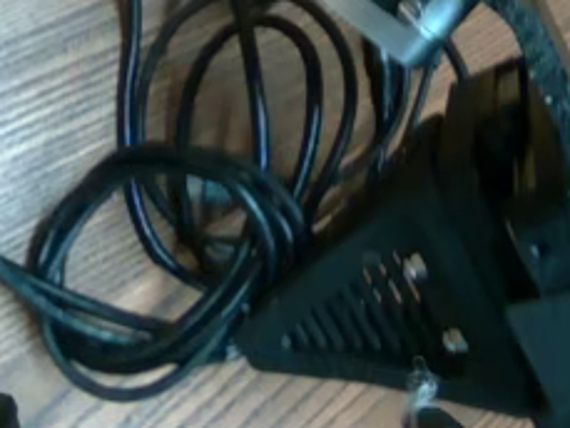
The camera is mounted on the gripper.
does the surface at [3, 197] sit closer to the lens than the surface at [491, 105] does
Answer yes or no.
No.
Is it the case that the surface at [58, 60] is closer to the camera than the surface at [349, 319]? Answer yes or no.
No.
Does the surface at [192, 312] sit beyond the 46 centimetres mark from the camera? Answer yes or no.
No.
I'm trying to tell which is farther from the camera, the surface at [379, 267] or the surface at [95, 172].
The surface at [95, 172].
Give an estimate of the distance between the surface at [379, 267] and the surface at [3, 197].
12.3 centimetres.
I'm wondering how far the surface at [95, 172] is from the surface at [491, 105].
12.6 centimetres.
